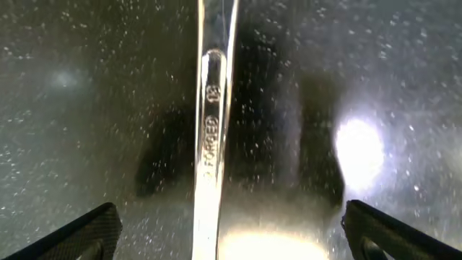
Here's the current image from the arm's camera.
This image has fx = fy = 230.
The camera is 91 mm above the countertop.
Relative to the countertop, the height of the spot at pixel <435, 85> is 0 mm.
